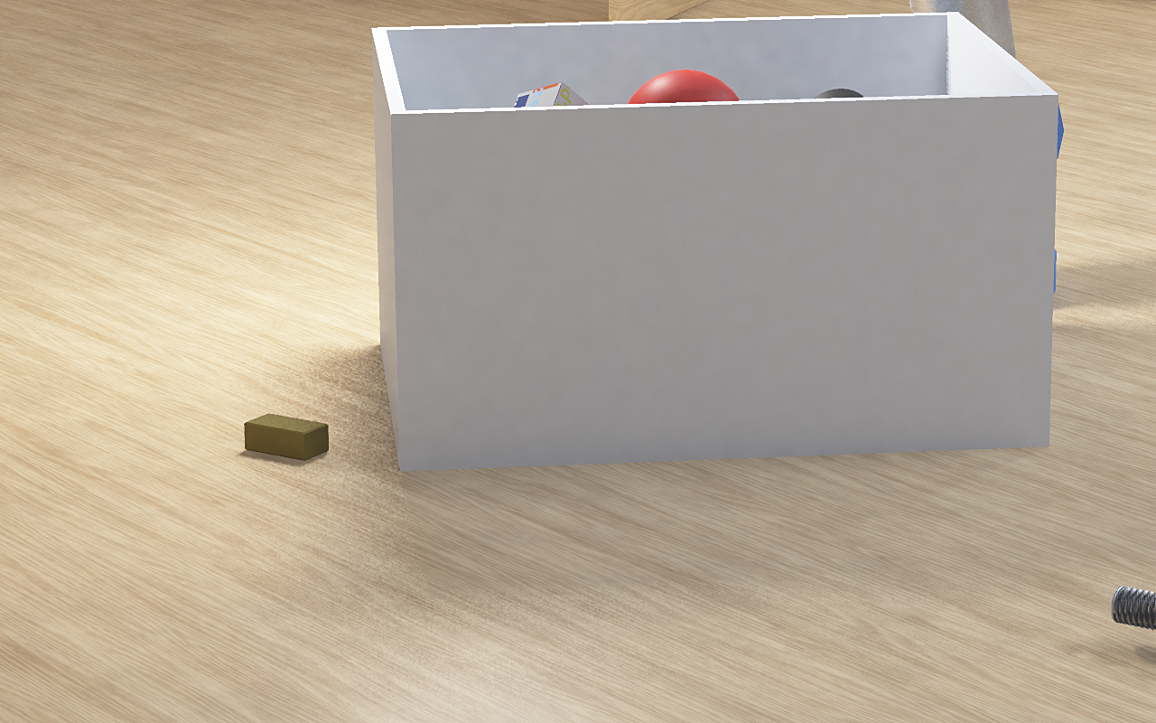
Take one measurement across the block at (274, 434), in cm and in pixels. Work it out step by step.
True size ≈ 5.4 cm
Edges: (244, 429), (328, 444)
Size in pixels = √((328 - 244)² + (444 - 429)²) = 85 px
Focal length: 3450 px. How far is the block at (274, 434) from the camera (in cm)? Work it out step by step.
Distance from the camera = focal length × true size / size in pixels = 3450 × 5.4 / 85 = 219.2 cm
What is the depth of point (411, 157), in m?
2.04
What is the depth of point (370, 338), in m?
2.40
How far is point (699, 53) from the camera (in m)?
2.34
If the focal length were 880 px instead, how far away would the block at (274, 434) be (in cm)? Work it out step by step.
Distance from the camera = focal length × true size / size in pixels = 880 × 5.4 / 85 = 55.9 cm
